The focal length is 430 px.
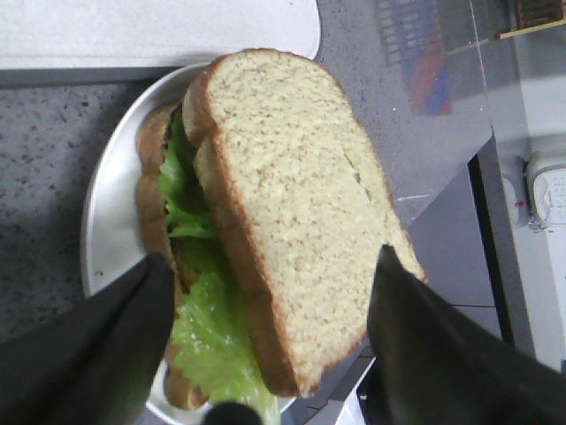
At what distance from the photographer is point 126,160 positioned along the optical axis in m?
0.19

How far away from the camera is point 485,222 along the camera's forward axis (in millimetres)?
924

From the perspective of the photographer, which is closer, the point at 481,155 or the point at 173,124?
the point at 173,124

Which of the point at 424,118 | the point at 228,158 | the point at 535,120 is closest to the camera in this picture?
the point at 228,158

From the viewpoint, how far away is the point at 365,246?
21.7cm

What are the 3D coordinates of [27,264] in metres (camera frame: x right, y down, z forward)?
(-0.091, 0.025, 0.156)

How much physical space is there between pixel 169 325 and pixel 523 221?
1.09 metres

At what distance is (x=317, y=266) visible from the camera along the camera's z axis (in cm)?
19.1

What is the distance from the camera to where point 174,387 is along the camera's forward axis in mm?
186

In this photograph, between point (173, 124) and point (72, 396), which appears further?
point (173, 124)

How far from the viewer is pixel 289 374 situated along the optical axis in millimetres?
168

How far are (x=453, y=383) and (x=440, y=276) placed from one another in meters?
0.99

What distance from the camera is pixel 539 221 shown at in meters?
1.13

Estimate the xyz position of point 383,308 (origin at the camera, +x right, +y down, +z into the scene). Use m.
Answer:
(0.025, 0.029, 0.109)

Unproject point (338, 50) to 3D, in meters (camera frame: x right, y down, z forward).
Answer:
(0.047, -0.121, 0.372)

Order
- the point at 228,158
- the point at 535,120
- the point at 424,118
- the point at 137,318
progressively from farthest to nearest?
1. the point at 535,120
2. the point at 424,118
3. the point at 228,158
4. the point at 137,318

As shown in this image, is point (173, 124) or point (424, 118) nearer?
point (173, 124)

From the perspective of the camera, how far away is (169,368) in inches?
7.42

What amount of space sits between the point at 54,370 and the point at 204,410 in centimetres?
15.4

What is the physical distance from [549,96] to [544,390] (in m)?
1.46

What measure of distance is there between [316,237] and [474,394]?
122mm

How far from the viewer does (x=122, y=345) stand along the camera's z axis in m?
0.09
